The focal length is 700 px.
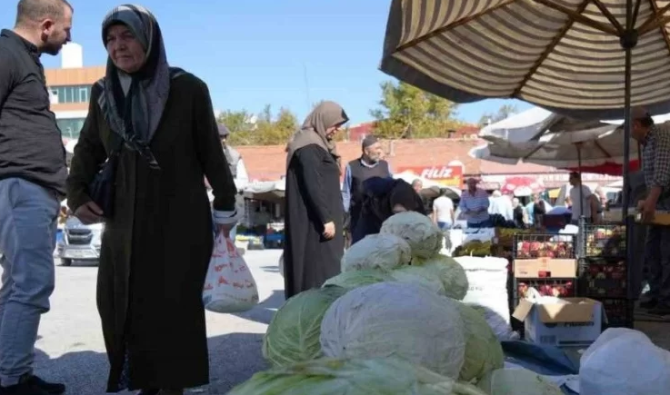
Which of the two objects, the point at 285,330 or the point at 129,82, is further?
the point at 129,82

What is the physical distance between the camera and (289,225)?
560 cm

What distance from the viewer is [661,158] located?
262 inches

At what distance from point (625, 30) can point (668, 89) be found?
2.20m

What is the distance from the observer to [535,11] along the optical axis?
22.1 feet

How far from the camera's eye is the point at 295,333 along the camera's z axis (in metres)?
2.62

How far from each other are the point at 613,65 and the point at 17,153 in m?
6.32

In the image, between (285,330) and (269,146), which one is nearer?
(285,330)

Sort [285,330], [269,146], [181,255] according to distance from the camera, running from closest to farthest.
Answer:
[285,330], [181,255], [269,146]

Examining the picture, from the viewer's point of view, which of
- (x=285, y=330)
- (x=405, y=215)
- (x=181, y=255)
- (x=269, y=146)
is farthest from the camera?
(x=269, y=146)

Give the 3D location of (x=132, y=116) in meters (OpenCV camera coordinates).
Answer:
(-1.01, -0.40, 3.63)

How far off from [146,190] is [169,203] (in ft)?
0.42

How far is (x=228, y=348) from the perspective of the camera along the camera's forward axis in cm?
580

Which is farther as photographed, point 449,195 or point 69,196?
point 449,195

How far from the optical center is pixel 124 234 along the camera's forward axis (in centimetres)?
366

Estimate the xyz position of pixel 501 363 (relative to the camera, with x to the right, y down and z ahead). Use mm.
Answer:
(628, 629, 2593)

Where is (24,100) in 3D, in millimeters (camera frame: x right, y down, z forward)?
(-1659, -519, 3939)

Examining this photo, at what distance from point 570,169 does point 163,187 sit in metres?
14.1

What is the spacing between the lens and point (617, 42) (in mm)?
7387

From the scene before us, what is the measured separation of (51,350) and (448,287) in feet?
10.9

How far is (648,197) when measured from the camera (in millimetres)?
6682

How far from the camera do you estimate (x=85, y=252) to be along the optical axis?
1664 centimetres

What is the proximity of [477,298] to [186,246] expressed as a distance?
8.95ft
